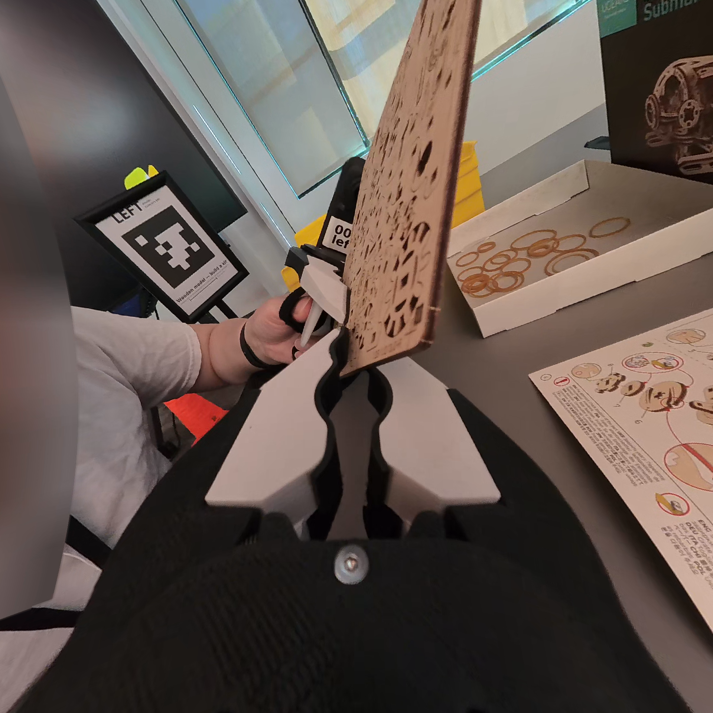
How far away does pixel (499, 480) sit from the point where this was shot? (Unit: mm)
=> About 68mm from the camera.
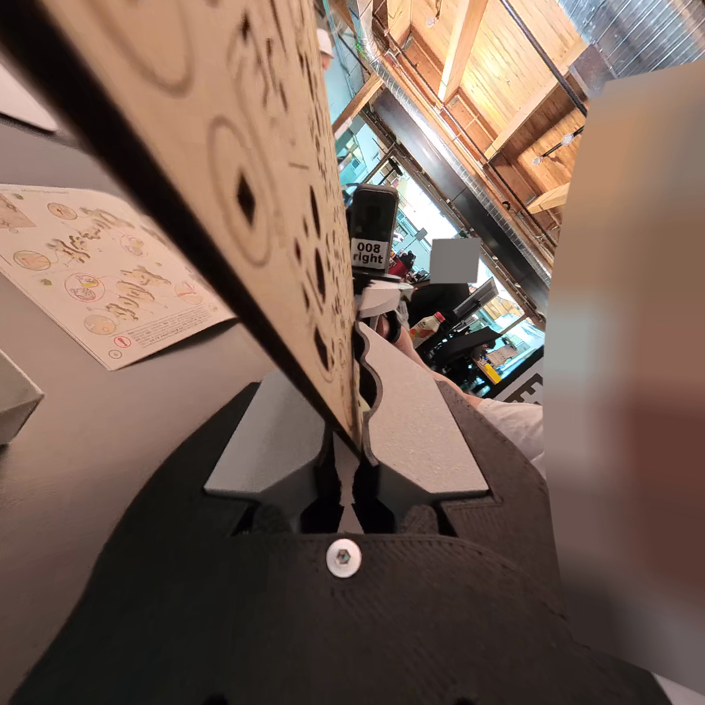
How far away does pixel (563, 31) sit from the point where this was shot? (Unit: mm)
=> About 2996mm from the camera.
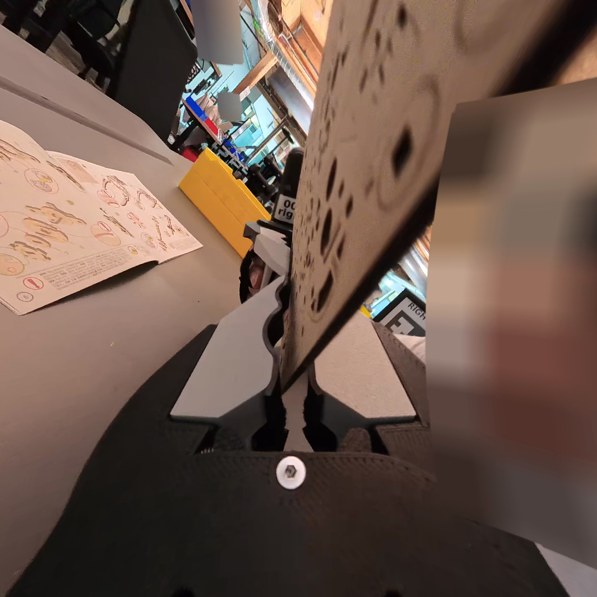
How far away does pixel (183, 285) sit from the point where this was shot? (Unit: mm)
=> About 290mm from the camera.
